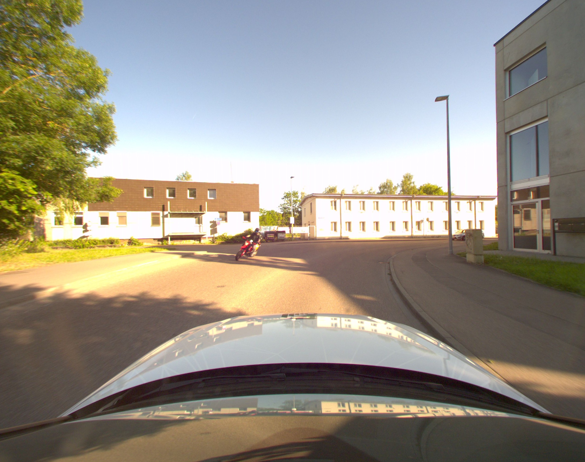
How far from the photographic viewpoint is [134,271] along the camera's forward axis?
7.96m

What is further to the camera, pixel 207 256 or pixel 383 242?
pixel 383 242

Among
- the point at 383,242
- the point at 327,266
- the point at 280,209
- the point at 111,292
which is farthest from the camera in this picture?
the point at 280,209

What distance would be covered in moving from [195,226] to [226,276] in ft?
72.9

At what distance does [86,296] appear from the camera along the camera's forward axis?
505 cm

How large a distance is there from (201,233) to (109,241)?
9525 millimetres

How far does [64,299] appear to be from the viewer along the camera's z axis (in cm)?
480

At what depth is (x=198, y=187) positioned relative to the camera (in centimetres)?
2697

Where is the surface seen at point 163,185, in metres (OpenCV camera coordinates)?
(-15.76, -5.21, 25.89)

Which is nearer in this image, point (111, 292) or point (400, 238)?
point (111, 292)

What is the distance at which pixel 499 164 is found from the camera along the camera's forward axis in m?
12.0

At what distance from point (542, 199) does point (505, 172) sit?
2167 mm

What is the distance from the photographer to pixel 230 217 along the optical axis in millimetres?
27964

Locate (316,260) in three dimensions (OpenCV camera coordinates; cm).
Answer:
(102, 158, 1150)

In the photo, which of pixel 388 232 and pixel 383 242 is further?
pixel 388 232

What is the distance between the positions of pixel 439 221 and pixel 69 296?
40349mm

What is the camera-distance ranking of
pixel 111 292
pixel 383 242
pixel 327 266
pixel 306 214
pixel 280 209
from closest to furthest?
pixel 111 292 → pixel 327 266 → pixel 383 242 → pixel 306 214 → pixel 280 209

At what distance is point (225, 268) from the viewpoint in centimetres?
884

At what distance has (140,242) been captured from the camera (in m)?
25.2

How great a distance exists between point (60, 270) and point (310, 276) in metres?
8.66

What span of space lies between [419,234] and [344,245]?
1783 centimetres

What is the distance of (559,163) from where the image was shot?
9.56m

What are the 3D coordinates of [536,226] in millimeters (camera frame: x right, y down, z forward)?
(11573, -136, 10543)
